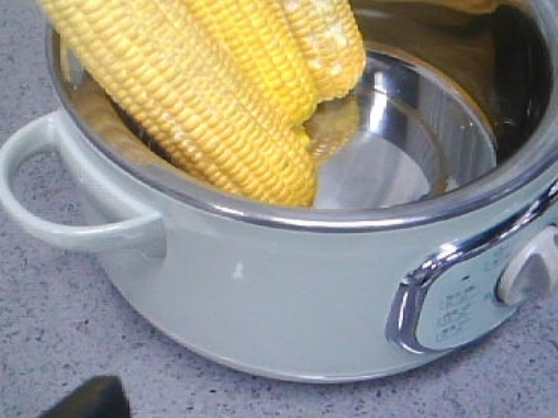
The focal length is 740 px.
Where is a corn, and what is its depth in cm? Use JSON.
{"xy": [106, 0], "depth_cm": 27.6}
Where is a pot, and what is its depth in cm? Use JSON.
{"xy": [334, 290], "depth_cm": 28.3}
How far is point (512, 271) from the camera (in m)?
0.303
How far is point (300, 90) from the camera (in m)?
0.363
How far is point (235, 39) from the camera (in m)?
0.345
